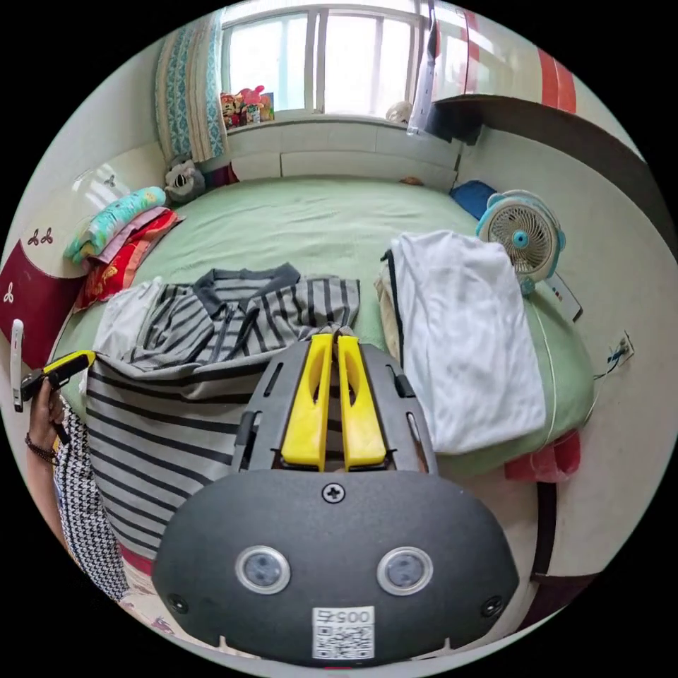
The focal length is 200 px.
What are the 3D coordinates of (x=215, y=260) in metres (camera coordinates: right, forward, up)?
(-0.434, 0.566, 0.280)

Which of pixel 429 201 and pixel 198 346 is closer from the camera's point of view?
pixel 198 346

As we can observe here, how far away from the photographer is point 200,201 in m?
1.017

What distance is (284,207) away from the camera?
0.846 meters

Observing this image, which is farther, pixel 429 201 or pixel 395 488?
pixel 429 201

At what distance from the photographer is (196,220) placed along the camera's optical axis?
820mm

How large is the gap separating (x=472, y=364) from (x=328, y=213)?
865 mm

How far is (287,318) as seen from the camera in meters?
0.441

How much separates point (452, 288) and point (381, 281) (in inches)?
5.97

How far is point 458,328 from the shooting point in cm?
27.5

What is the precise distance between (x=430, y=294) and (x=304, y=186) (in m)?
1.303

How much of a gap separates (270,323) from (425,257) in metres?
0.356

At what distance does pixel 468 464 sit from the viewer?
311mm

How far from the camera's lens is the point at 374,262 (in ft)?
1.826

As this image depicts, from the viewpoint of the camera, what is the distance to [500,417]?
0.225 metres

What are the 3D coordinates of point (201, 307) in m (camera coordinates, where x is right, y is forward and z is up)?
(-0.368, 0.439, 0.090)

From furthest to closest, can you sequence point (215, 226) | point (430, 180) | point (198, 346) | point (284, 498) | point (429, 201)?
point (430, 180) > point (429, 201) > point (215, 226) > point (198, 346) > point (284, 498)

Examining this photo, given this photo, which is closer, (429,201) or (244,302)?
(244,302)

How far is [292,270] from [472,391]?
0.495 metres

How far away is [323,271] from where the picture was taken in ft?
1.755

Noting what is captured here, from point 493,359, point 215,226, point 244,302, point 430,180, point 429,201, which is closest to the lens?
point 493,359

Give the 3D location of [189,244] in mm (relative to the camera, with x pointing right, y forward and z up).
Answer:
(-678, 662, 436)

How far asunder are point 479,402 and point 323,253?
567 millimetres
